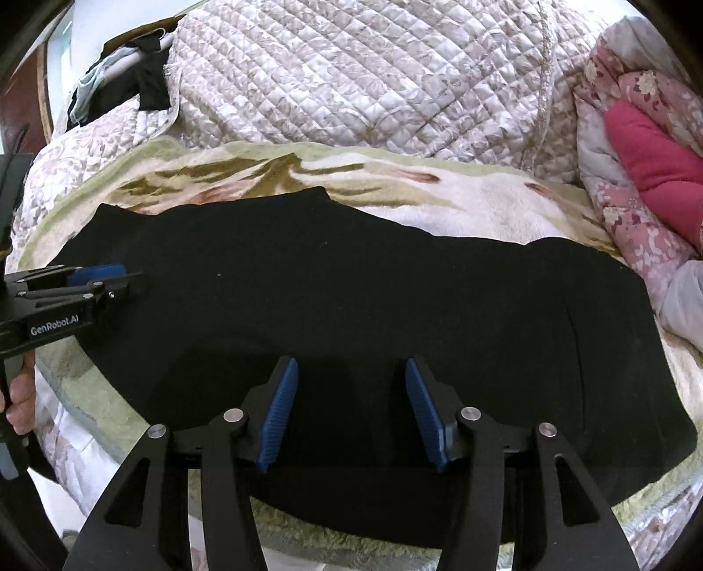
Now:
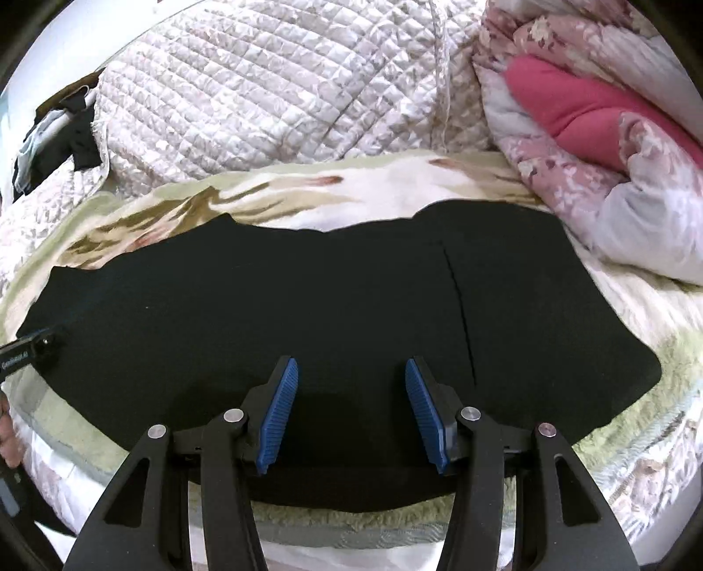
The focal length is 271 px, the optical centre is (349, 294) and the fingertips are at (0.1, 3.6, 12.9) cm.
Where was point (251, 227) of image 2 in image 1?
[352, 209]
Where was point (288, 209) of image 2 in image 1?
[389, 199]
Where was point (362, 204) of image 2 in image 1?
[465, 213]
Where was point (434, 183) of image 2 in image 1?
[532, 209]
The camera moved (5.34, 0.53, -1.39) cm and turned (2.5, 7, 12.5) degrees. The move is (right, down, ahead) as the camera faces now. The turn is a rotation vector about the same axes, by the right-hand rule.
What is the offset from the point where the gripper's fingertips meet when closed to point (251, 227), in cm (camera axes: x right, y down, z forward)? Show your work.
In image 1: (352, 209)
Lens distortion: too large to triangulate
Depth ≈ 23.7 cm
Right of the camera ≈ -9.2 cm
Down from the camera ≈ -6.3 cm
From the fingertips = (right, down, depth) - fingertips = (-9.2, -6.3, 23.7) - (0.1, 3.6, 12.9) = (-9.3, -9.9, 10.8) cm
Is that point where the fingertips would close? no
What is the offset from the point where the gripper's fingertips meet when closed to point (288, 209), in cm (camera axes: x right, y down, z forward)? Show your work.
In image 1: (389, 199)
Lens distortion: too large to triangulate
Depth ≈ 27.7 cm
Right of the camera ≈ -6.6 cm
Down from the camera ≈ -9.1 cm
From the fingertips = (right, down, depth) - fingertips = (-6.6, -9.1, 27.7) - (0.1, 3.6, 12.9) = (-6.7, -12.7, 14.8) cm
Is that point where the fingertips would close? no
